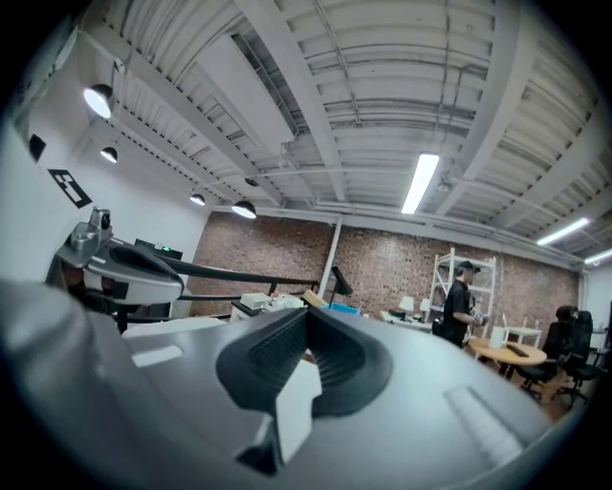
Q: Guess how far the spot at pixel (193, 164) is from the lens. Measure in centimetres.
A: It's about 308.3cm away.
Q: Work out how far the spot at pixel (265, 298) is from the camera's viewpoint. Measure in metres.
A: Approximately 1.200m.
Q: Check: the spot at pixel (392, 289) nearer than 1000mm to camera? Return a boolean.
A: False
